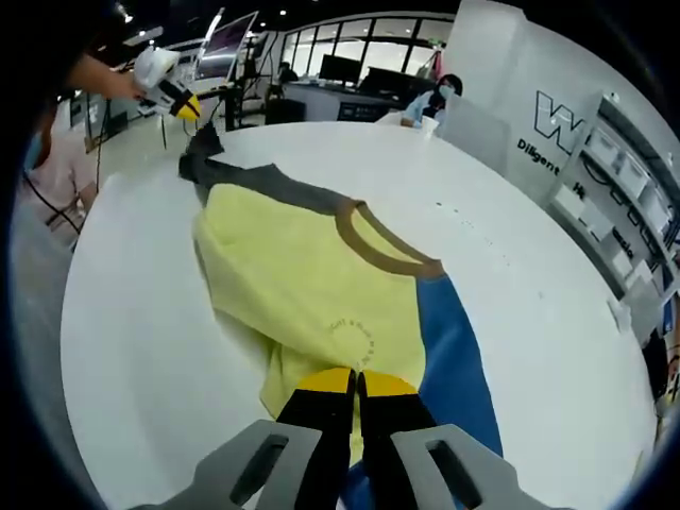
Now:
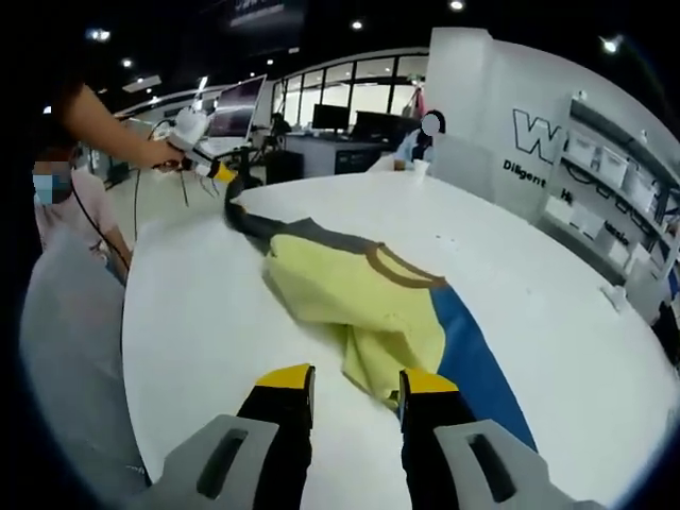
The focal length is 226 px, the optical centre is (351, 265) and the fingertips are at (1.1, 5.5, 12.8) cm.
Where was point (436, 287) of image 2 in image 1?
[426, 275]
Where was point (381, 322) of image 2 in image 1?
[326, 338]
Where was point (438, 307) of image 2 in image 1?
[423, 307]
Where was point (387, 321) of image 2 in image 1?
[337, 334]
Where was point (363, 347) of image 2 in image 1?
[287, 371]
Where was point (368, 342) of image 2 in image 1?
[294, 366]
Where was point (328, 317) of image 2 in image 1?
[251, 321]
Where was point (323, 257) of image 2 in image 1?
[273, 219]
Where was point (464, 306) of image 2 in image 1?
[463, 310]
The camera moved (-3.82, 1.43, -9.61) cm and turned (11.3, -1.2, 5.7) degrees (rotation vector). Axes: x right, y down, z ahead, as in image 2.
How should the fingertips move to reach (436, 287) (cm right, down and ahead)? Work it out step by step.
Same point in image 1: (426, 275)
Lens distortion: small
With the camera's turn undone = (426, 275) rotated by (-11.3, 1.2, -5.7) degrees = (436, 313)
Parallax in y = 313 − 287 = 26 px
Pixels from centre = 313 − 265 = 48 px
Depth = (focal length × move down − pixels from centre × move ahead) / parallax = (226 × 1.43 − 48 × (-9.61)) / 26 = (323.18 − (-461.28)) / 26 = 784.46 / 26 = 30.2 cm
Right of the camera ≈ 12.0 cm
Down from the camera ≈ 3.1 cm
From the fingertips = (right, down, depth) − fingertips = (12.0, 3.1, 30.2) − (1.1, 5.5, 12.8) = (10.9, -2.4, 17.4) cm
Between the fingers? no
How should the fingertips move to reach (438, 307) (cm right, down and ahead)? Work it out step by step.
Same point in image 1: (423, 307)
Lens distortion: small
With the camera's turn undone = (423, 307) rotated by (-11.3, 1.2, -5.7) degrees = (439, 348)
Parallax in y = 348 − 307 = 41 px
Pixels from centre = 348 − 265 = 83 px
Depth = (focal length × move down − pixels from centre × move ahead) / parallax = (226 × 1.43 − 83 × (-9.61)) / 41 = (323.18 − (-797.63)) / 41 = 1120.81 / 41 = 27.3 cm
Right of the camera ≈ 11.2 cm
Down from the camera ≈ 5.5 cm
From the fingertips = (right, down, depth) − fingertips = (11.2, 5.5, 27.3) − (1.1, 5.5, 12.8) = (10.1, 0.0, 14.5) cm
Between the fingers? no
